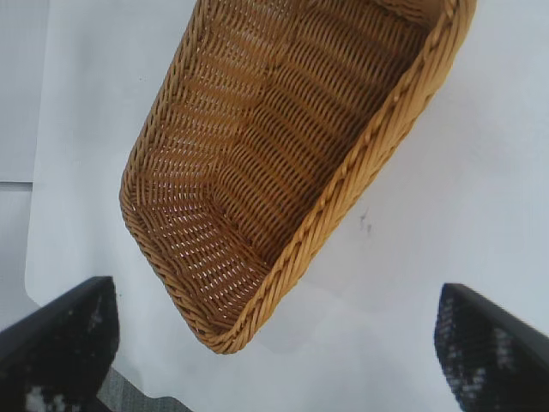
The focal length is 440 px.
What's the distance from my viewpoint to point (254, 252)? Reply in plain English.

The distance from the camera to point (254, 252) is 378 millimeters.

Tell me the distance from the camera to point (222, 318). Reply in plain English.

The photo places point (222, 318) at a depth of 307 millimeters.

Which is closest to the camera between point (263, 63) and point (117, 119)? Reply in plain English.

Between point (263, 63) and point (117, 119), the lens is nearest to point (263, 63).

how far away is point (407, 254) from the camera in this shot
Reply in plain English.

From the look of it, point (407, 254) is 299 millimeters from the camera.

